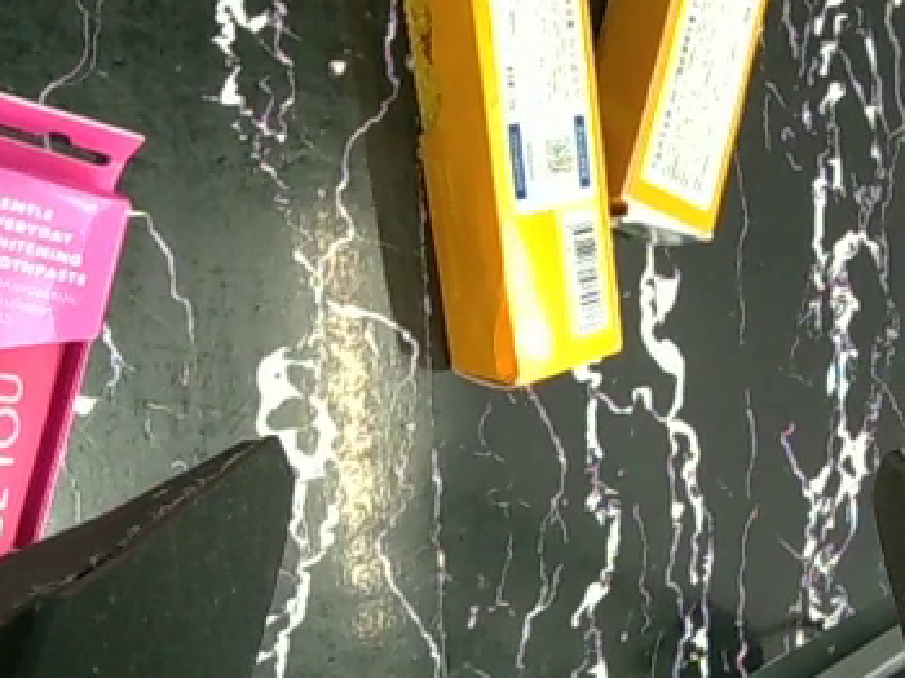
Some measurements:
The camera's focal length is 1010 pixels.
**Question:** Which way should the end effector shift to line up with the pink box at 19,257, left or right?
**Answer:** left

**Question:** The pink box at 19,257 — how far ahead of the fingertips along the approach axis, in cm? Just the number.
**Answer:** 8.2

